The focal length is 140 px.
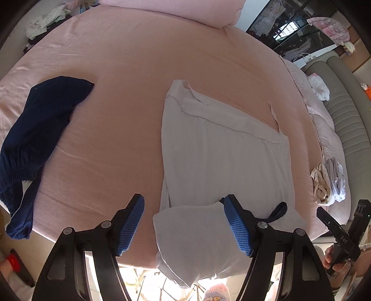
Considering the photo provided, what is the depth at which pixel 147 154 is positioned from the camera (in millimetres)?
221

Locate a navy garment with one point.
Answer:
[39, 129]

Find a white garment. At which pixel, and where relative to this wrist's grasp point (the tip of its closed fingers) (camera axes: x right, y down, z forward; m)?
(222,157), offset (0.073, -0.036, 0.129)

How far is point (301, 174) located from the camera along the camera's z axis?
0.352 m

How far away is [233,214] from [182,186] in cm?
13.2

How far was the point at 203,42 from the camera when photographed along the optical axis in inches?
16.40

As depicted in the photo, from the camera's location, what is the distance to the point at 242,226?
2.93 inches

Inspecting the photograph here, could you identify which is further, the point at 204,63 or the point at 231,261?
the point at 204,63

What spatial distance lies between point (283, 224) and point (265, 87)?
18.86 inches

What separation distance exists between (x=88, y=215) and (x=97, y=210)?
0.019 m

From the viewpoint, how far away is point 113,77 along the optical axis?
0.810 ft

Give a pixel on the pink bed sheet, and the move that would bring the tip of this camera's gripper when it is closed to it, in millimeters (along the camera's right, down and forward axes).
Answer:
[129,58], offset (-137, -292, 149)

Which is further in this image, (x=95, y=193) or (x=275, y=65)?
(x=275, y=65)

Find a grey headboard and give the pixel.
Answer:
(347, 120)

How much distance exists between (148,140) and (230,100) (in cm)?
23.5

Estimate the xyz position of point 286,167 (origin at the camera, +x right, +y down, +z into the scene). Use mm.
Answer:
(283, 25, 318)

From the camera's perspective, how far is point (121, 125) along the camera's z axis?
0.222 meters

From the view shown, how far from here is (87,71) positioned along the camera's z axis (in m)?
0.230

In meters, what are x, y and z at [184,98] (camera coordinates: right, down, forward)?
(0.002, -0.126, 0.279)

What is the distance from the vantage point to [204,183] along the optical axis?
0.755 feet

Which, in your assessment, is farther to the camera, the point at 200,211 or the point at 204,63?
the point at 204,63
